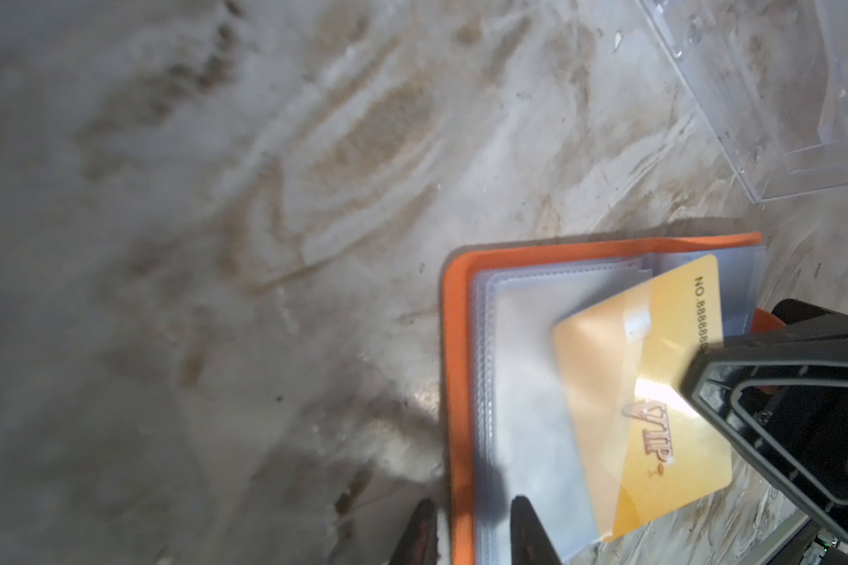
Is the gold credit card at pixel (629,404) less than 0.08 meters away from the gripper tips or not? Reply YES or NO.
=> YES
